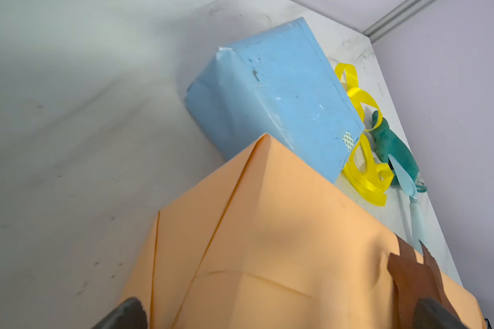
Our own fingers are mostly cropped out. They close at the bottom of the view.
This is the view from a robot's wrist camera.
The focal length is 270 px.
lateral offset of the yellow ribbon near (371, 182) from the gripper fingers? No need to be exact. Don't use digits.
right by fourteen centimetres
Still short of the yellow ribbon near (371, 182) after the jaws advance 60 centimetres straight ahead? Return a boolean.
false
